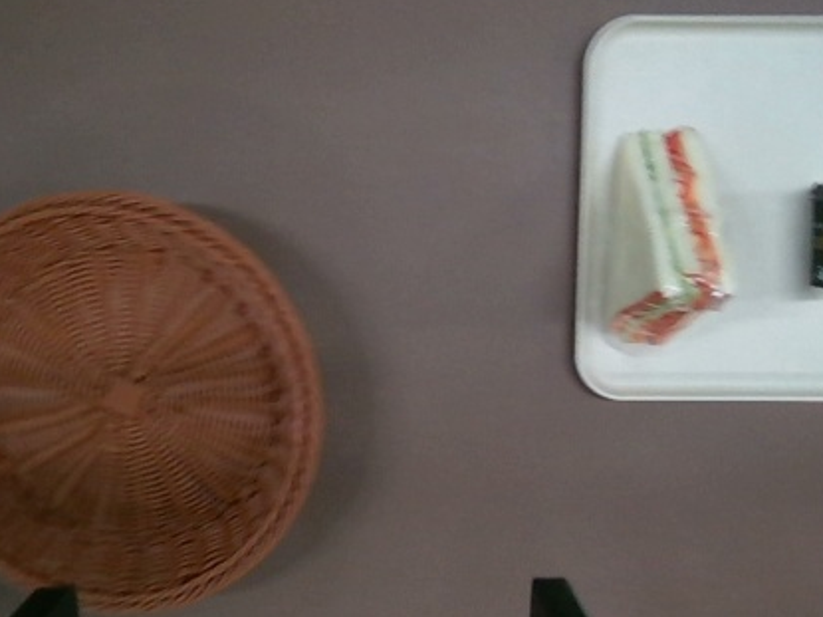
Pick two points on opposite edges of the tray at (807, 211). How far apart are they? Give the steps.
Real size ~ 26.9 cm
Endpoints: (807, 18), (807, 399)
Apparent size = 399 - 18 = 381 px
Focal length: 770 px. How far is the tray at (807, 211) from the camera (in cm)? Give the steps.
Depth = focal length * real size / apparent size = 770 * 26.9 / 381 = 54.4 cm
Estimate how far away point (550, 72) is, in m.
0.536
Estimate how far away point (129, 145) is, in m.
0.550
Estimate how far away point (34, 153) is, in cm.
55.3
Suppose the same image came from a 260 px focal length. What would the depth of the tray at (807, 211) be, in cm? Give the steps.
Depth = focal length * real size / apparent size = 260 * 26.9 / 381 = 18.4 cm
